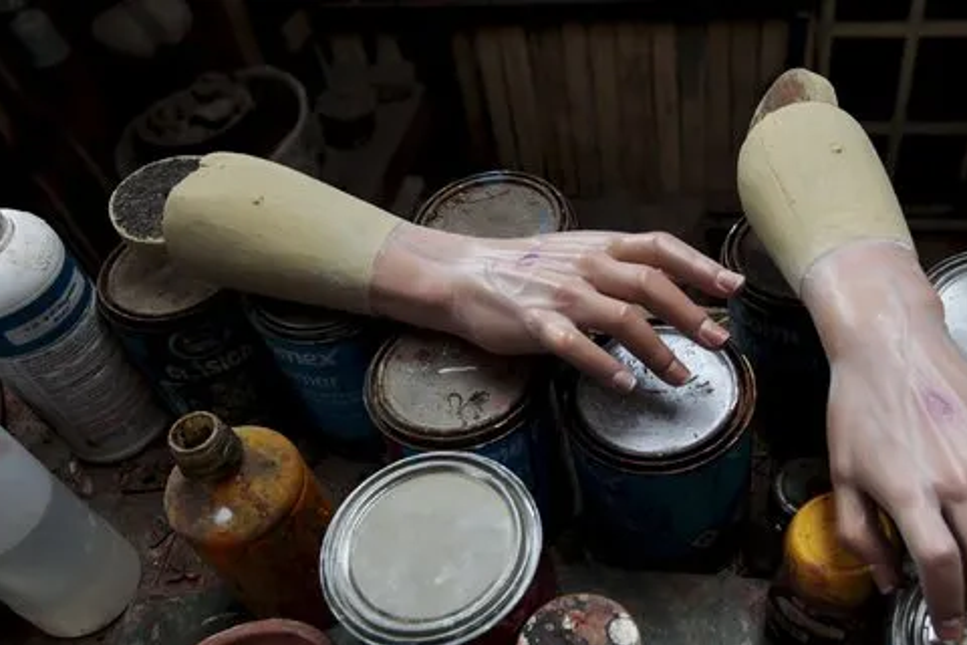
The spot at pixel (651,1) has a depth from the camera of 91.1 cm.
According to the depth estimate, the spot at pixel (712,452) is 59.7 cm from the camera.
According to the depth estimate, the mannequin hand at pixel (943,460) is 50.7 cm from the camera.
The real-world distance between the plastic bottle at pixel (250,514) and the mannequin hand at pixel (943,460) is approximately 32.1 cm.
